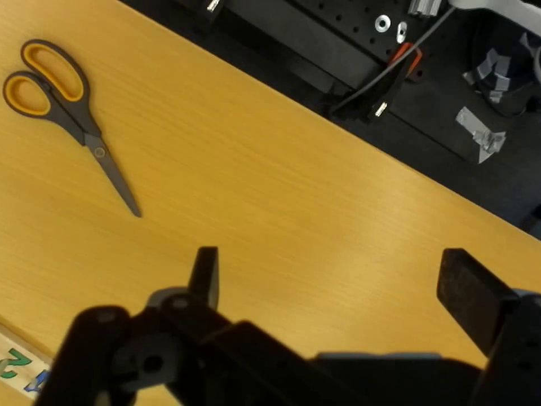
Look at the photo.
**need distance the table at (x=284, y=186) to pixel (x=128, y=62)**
Around 20.9 centimetres.

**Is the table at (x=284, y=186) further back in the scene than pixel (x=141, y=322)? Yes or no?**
Yes.

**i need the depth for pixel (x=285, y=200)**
Around 47.5 centimetres.

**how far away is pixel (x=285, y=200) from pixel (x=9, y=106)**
Around 30.2 centimetres.

